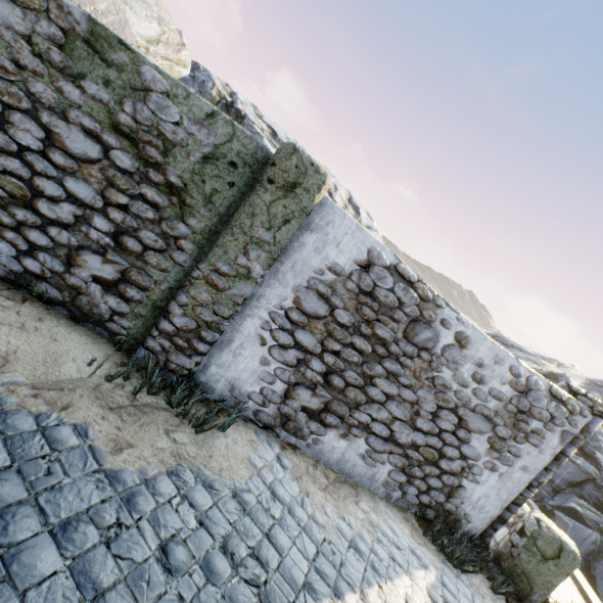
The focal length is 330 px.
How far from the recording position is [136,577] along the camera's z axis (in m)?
2.18

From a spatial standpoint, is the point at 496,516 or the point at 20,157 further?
the point at 496,516

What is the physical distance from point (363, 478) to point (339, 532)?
130 centimetres

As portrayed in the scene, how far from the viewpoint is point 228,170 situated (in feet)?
12.0

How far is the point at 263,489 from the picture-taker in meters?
3.64

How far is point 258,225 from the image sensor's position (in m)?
3.74

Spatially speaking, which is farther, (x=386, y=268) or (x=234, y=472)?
(x=386, y=268)

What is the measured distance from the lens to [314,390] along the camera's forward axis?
4566 millimetres

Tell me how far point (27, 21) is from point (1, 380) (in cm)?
345

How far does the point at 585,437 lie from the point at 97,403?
6906mm

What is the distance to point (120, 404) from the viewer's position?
10.8 feet

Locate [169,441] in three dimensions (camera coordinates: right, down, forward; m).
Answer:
(-1.34, 1.40, 3.32)

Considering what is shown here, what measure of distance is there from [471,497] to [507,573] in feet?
4.10

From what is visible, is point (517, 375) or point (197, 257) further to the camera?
point (517, 375)

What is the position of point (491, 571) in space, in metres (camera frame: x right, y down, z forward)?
(3.07, 4.37, 5.49)

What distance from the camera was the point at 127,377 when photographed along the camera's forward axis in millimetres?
3603

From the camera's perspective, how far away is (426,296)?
14.5 feet

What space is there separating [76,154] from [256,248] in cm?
217

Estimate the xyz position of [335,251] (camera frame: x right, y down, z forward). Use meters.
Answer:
(0.43, -0.63, 4.09)

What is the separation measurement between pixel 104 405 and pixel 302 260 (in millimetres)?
2599

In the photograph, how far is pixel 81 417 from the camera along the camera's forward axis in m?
2.89

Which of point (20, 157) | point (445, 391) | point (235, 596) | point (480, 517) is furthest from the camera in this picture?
point (480, 517)

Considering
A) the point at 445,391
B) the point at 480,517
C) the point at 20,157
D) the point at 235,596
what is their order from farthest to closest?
the point at 480,517
the point at 445,391
the point at 20,157
the point at 235,596
